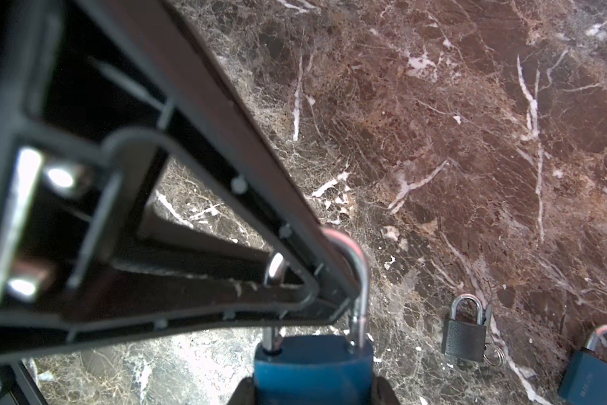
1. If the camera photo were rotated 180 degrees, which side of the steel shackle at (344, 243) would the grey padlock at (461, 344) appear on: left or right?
left
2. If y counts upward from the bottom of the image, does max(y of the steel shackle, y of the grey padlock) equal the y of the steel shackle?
yes
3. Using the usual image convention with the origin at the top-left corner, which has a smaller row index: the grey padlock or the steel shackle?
the steel shackle
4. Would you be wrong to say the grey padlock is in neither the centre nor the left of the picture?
no
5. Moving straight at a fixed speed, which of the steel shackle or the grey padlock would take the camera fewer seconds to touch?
the steel shackle
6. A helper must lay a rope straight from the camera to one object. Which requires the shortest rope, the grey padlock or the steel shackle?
the steel shackle
